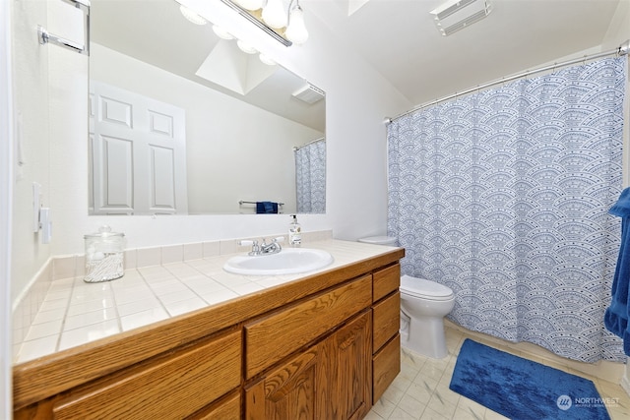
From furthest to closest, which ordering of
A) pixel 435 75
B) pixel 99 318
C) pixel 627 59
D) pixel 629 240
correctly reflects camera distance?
pixel 435 75
pixel 627 59
pixel 629 240
pixel 99 318

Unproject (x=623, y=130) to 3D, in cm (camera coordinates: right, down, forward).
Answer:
(164, -42, 120)

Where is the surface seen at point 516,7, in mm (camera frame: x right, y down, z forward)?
(1315, -1325, 1479)

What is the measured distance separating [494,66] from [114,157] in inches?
114

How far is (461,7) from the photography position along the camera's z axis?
56.9 inches

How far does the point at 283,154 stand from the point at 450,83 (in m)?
2.10

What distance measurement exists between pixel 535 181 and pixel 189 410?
2036 millimetres

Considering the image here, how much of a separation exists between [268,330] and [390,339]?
801 millimetres

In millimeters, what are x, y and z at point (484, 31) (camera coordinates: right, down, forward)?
(1258, -1320, 1677)

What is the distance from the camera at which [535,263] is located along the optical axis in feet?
4.79

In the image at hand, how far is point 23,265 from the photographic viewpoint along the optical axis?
43 cm

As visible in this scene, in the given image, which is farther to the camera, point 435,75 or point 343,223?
point 435,75

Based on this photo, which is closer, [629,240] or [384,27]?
[629,240]

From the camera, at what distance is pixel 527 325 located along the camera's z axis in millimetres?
1505

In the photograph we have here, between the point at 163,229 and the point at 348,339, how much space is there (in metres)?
0.86

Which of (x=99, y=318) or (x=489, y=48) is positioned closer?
(x=99, y=318)

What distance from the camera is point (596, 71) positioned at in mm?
1254

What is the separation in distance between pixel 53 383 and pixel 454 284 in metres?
2.07

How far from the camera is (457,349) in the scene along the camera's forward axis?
1617mm

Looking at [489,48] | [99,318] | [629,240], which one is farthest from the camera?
[489,48]

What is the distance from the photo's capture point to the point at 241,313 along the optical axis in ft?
1.81

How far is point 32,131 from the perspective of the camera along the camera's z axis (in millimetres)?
537

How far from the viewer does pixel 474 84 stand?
92.7 inches
